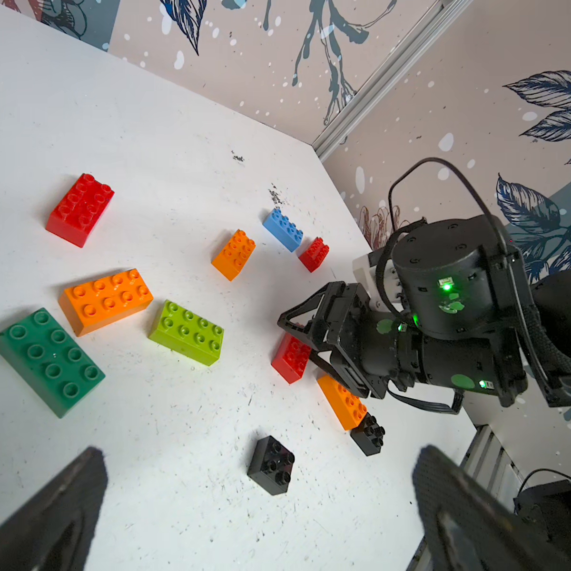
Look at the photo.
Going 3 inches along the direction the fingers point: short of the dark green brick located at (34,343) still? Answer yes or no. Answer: yes
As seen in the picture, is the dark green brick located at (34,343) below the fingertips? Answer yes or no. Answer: no
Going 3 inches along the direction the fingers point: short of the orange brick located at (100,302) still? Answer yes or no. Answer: yes
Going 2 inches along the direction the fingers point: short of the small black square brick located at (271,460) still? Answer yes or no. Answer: yes
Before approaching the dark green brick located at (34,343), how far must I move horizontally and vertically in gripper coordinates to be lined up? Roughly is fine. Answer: 15 centimetres left, 4 centimetres down
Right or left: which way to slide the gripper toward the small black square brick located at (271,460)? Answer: right
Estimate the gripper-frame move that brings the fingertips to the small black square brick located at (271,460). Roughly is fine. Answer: 1 centimetre right, 17 centimetres down, 12 centimetres forward
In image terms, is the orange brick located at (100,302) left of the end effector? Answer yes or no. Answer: yes
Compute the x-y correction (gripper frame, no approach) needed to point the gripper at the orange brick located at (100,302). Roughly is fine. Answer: 12 centimetres left, 4 centimetres down
